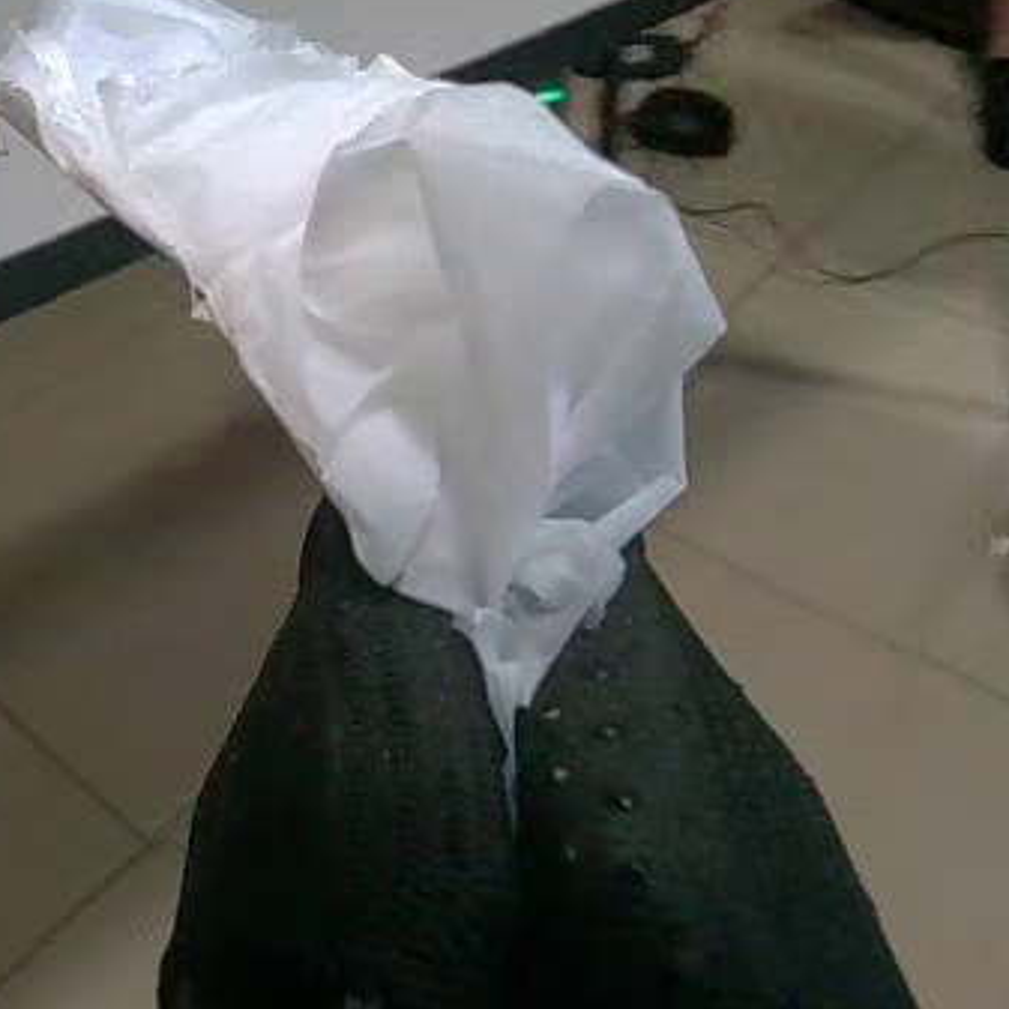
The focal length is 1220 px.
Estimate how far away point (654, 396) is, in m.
0.077
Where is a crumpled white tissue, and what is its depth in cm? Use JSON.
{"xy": [372, 264], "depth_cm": 7.7}
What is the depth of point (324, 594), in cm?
7.0
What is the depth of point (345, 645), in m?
0.066
